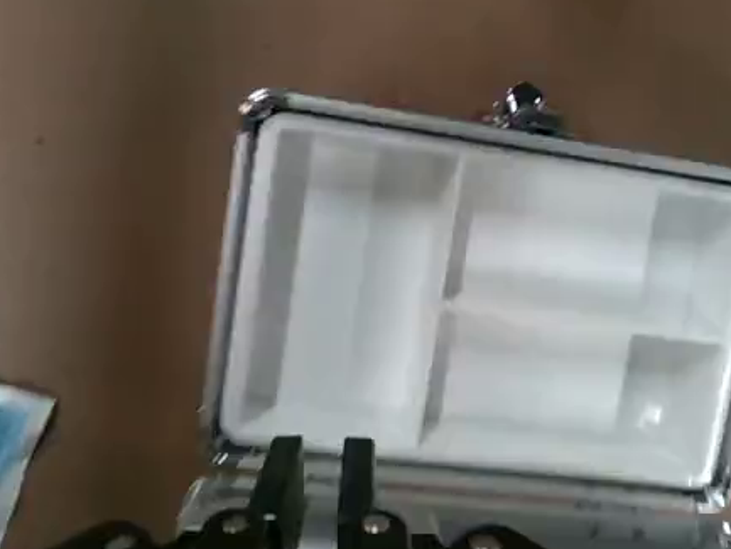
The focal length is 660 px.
sensor-to-partition seen at 493,309 distance (meters): 0.322
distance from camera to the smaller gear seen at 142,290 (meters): can't see any smaller gear
